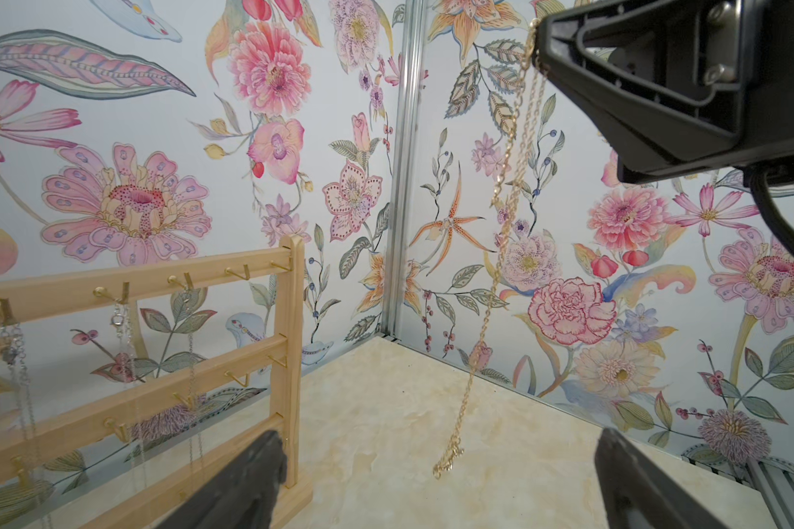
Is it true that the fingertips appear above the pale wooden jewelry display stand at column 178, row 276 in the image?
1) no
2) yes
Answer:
1
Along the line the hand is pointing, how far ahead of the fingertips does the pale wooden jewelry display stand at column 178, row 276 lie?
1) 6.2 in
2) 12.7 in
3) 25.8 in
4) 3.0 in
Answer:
1
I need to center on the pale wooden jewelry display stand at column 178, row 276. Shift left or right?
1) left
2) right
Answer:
1
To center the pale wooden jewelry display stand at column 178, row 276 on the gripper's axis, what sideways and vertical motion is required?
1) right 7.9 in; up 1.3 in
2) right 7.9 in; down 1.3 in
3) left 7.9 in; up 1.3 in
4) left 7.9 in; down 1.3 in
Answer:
4
